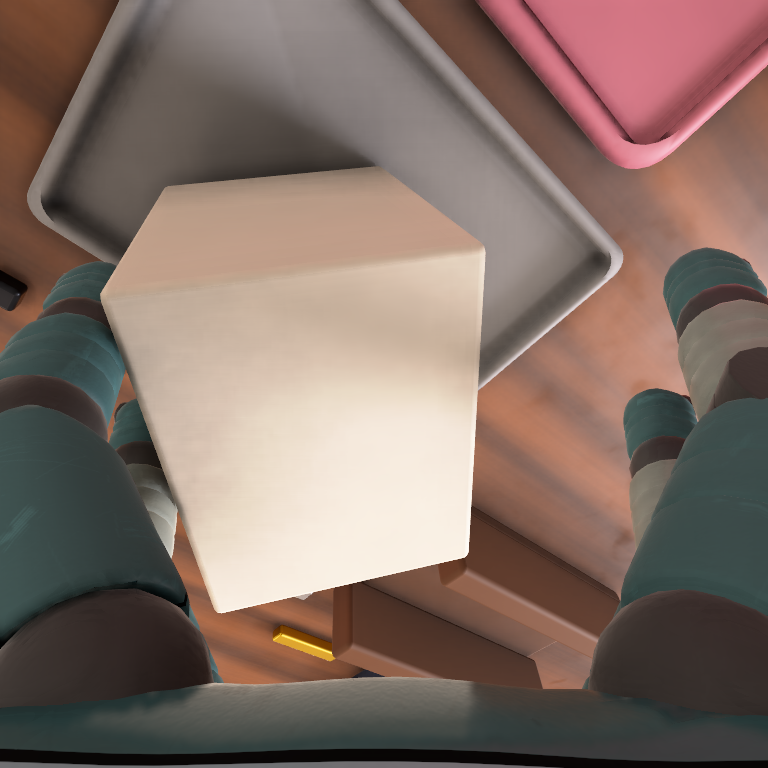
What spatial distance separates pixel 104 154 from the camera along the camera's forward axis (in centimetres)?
16.6

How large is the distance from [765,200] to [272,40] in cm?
18.1

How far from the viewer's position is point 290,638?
341 mm

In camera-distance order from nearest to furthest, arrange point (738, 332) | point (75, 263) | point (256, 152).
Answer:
point (738, 332)
point (256, 152)
point (75, 263)

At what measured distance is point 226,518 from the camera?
0.388 ft

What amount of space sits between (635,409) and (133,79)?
170 millimetres

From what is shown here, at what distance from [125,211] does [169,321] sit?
0.359 feet

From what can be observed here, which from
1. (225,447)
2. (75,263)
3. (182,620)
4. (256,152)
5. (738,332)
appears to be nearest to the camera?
(182,620)

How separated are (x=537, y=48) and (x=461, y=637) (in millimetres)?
310

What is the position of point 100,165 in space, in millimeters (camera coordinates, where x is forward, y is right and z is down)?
(168, -92, -71)

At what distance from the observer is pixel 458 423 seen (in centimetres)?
11.9

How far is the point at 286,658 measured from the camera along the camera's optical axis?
0.371 meters

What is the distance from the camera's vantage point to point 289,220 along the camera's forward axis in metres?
0.119

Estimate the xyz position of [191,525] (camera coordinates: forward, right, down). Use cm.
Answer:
(11.7, -4.3, 3.2)

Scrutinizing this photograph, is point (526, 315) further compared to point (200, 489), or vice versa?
point (526, 315)

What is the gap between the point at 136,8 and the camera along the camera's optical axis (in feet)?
0.450

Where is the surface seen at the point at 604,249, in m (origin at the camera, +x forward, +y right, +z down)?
(0.185, 0.078, -0.048)

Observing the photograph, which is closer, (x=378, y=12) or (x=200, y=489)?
(x=200, y=489)

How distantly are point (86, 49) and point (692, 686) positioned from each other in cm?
20.1

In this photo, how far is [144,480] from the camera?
0.363ft

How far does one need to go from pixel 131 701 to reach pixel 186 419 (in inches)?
2.75

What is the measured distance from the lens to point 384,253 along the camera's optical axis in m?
0.096

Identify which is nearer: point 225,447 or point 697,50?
point 225,447
